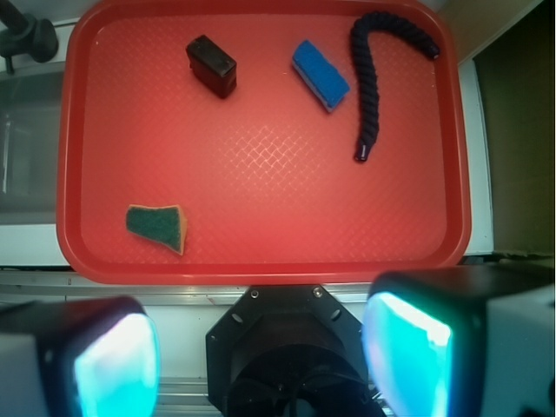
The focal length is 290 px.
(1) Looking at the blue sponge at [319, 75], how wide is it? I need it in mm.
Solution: Approx. 33 millimetres
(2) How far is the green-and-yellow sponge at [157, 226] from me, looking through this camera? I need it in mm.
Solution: Approx. 267 millimetres
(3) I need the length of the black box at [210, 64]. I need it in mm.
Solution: Approx. 56 millimetres
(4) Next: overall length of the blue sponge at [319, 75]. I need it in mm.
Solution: Approx. 72 millimetres
